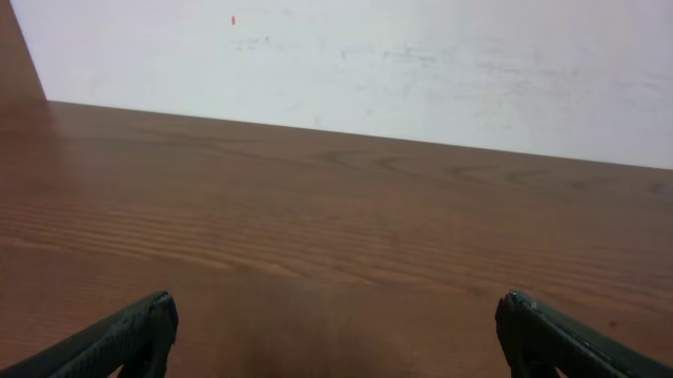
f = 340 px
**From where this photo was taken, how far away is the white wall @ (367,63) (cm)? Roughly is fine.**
56

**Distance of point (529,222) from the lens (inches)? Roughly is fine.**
17

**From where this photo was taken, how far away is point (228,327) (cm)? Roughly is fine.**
27

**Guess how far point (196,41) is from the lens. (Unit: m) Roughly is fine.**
0.56

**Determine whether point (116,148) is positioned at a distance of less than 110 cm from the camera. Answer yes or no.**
yes

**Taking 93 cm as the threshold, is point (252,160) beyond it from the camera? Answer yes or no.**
no

